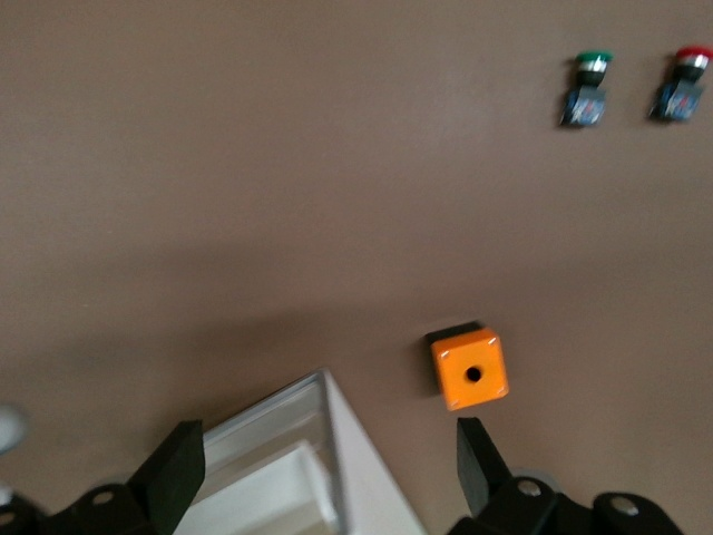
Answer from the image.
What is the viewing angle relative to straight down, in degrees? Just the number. 13
